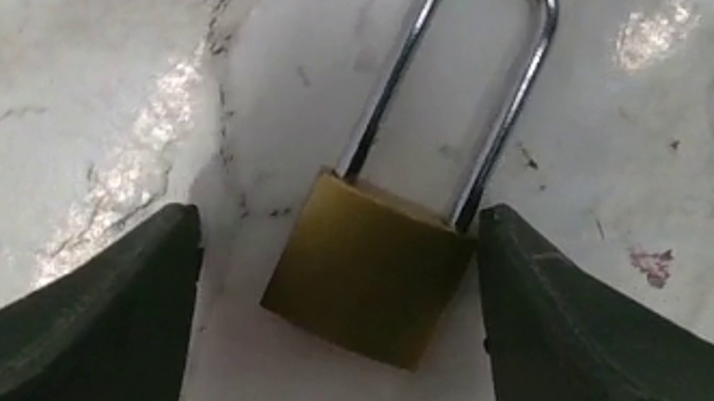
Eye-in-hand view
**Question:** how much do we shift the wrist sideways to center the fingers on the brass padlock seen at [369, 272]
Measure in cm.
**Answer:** Right: 0.6 cm

